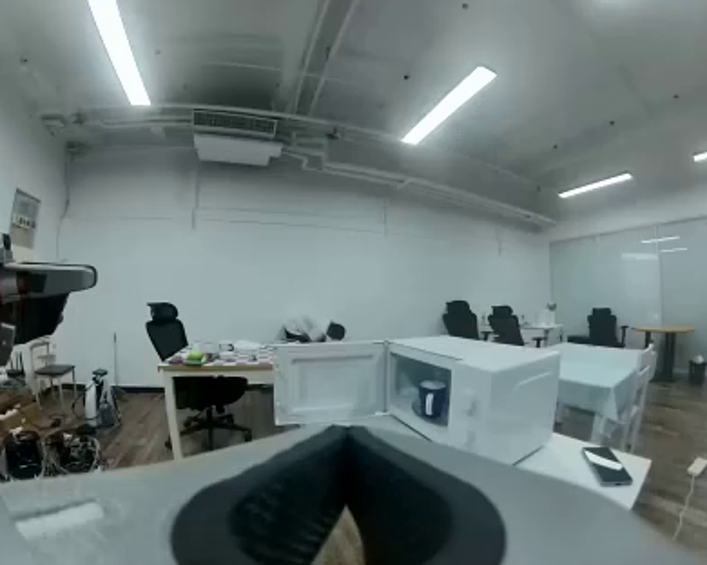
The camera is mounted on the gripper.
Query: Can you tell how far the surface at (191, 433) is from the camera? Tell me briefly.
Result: Seen from the camera, the surface at (191, 433) lies at a depth of 2044 mm.
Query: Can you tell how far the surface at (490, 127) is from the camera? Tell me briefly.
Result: Seen from the camera, the surface at (490, 127) lies at a depth of 3777 mm.
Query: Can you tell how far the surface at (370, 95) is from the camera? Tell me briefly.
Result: Seen from the camera, the surface at (370, 95) lies at a depth of 3177 mm.
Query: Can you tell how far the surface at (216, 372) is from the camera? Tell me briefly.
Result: Seen from the camera, the surface at (216, 372) lies at a depth of 1565 mm.
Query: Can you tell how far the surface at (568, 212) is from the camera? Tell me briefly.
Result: Seen from the camera, the surface at (568, 212) lies at a depth of 4944 mm.
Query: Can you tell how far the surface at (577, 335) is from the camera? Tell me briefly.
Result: Seen from the camera, the surface at (577, 335) lies at a depth of 4477 mm.
